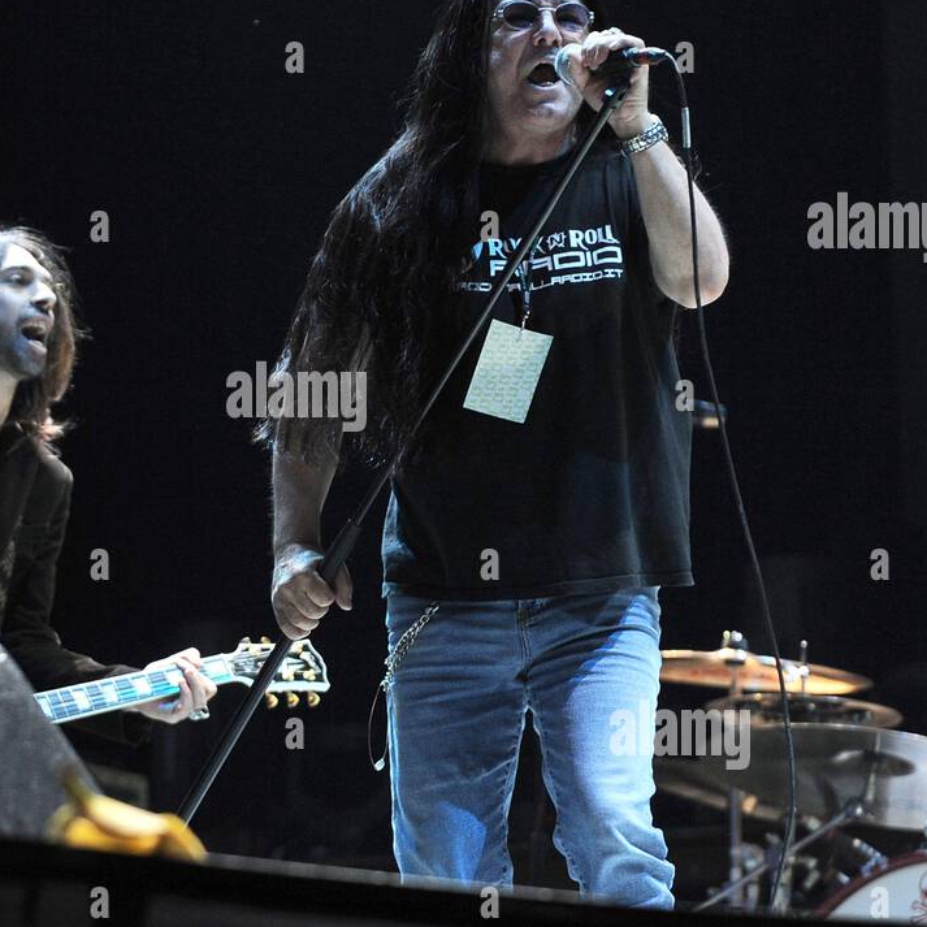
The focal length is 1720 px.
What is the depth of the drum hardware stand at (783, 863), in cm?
385.3
